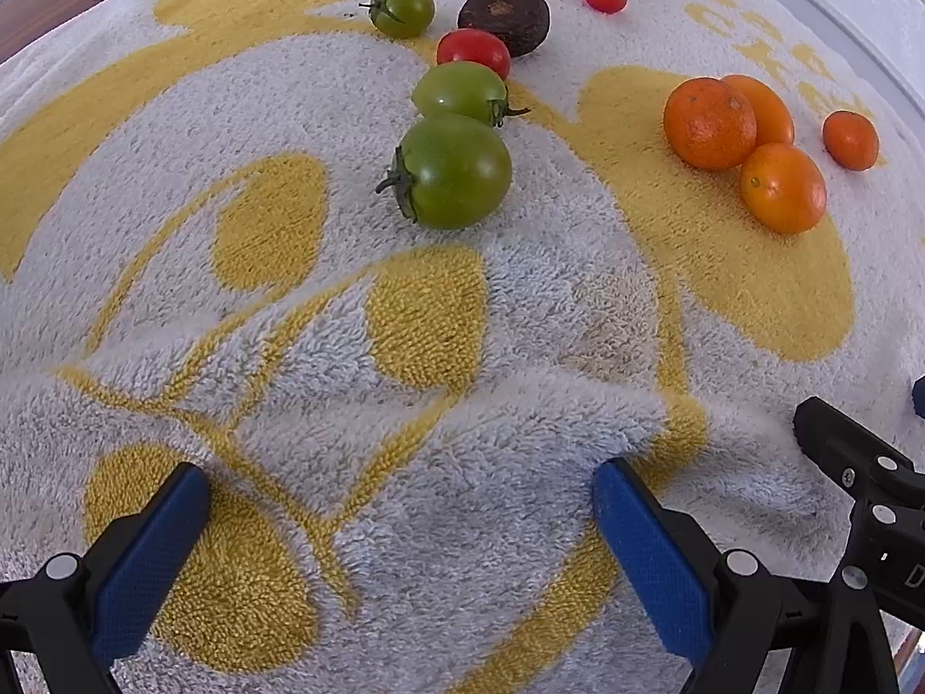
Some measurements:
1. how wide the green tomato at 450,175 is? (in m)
It measures about 0.032 metres.
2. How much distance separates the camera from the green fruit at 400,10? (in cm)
About 16.7 centimetres.
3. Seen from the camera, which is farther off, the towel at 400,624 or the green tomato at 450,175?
It would be the green tomato.
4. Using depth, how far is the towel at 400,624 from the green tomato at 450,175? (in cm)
Straight line: 11.2 centimetres.
